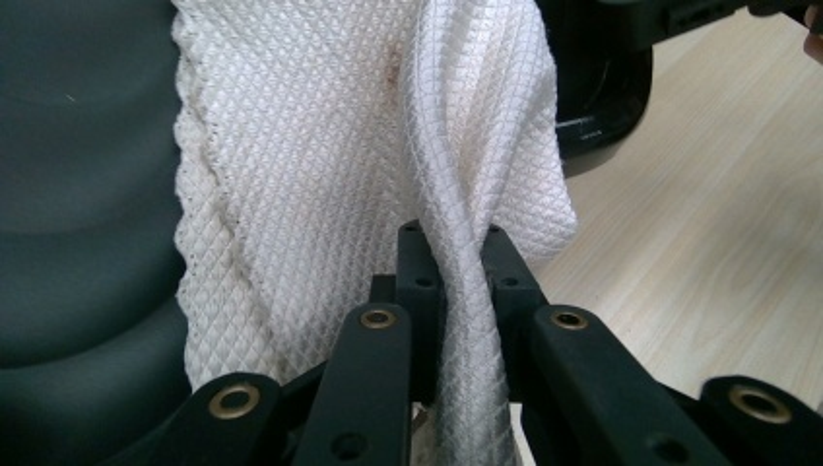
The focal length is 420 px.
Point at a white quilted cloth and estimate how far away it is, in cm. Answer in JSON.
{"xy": [367, 119], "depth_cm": 17.8}
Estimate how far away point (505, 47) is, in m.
0.112
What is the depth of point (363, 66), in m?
0.182
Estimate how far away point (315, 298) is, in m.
0.158
